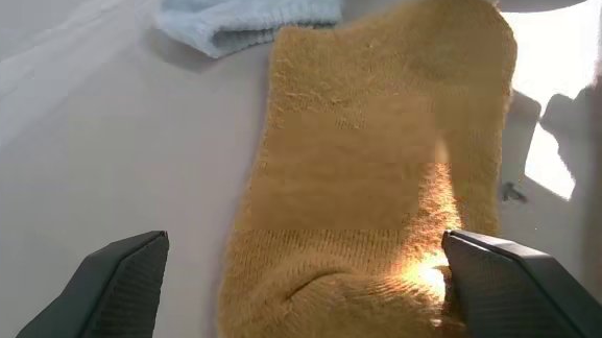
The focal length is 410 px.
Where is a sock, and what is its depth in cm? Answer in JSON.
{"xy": [341, 328], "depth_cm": 9.2}
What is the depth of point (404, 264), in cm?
10.7
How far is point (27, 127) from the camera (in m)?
0.180
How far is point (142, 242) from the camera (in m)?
0.087
